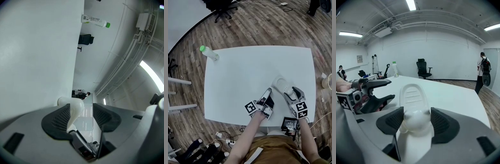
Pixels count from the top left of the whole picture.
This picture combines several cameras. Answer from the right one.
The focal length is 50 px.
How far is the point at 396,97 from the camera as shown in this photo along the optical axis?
0.777 feet

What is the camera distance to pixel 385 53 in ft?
7.599

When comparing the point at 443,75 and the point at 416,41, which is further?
the point at 443,75

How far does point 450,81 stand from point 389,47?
3998 mm

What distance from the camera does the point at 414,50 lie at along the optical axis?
7.201 feet

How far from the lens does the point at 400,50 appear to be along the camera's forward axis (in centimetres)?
223.3

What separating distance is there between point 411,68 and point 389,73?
4.905 feet

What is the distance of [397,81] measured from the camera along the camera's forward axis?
454mm

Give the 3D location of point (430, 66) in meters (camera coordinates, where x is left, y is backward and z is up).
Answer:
(-0.664, -2.380, 0.815)

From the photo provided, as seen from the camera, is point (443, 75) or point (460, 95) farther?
point (443, 75)

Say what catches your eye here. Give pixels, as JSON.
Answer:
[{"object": "white soap dish", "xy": [413, 94]}]

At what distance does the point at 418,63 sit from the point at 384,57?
86.02 inches

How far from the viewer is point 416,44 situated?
2066mm

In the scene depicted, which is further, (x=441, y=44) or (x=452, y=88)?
(x=441, y=44)

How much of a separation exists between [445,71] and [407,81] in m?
2.572

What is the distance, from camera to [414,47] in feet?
7.004

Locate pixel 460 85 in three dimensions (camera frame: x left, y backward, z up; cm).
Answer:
(-202.9, -189.8, -17.8)

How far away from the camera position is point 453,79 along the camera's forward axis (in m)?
2.474
